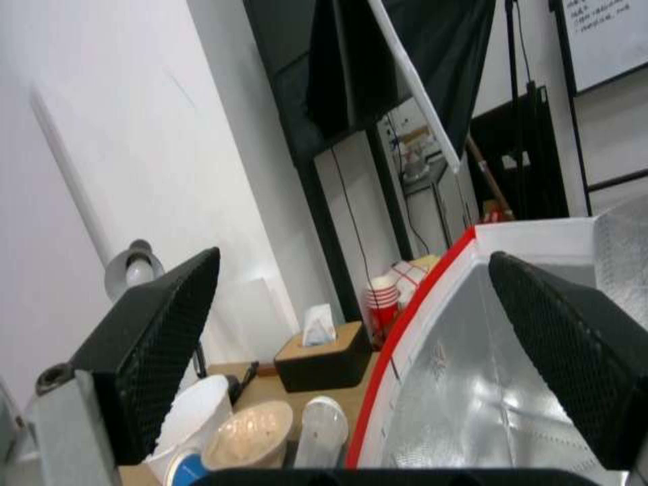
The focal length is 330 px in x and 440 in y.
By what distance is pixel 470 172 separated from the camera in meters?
2.48

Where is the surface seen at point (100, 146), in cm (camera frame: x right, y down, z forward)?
(-70.7, -23.5, 101.1)

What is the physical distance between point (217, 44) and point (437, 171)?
129.3cm

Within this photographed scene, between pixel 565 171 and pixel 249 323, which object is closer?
pixel 249 323

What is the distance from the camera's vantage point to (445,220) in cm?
175.4

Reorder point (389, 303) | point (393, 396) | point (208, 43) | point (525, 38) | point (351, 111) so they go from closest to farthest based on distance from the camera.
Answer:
point (393, 396) < point (208, 43) < point (351, 111) < point (389, 303) < point (525, 38)

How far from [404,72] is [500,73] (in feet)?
5.34

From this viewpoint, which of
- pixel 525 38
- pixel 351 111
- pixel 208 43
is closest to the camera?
pixel 208 43

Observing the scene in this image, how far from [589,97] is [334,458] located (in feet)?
8.15

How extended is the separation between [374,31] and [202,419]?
3.482 feet

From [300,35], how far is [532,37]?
6.459 feet

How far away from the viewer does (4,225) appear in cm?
110.1

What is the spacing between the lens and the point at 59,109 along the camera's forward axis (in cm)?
102.2

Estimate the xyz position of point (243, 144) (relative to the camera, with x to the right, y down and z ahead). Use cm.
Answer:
(-21.0, -19.4, 83.4)

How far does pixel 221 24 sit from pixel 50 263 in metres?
0.95

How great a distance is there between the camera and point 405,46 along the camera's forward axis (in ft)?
3.31

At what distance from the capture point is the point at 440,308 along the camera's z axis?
0.30 m

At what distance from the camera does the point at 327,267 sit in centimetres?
105.4

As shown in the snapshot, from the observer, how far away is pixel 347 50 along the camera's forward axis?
96.2cm

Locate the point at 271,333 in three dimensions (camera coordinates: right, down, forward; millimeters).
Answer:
(-154, 190, 936)

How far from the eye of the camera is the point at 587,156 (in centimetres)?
217.7

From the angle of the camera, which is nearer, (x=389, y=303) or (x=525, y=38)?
(x=389, y=303)
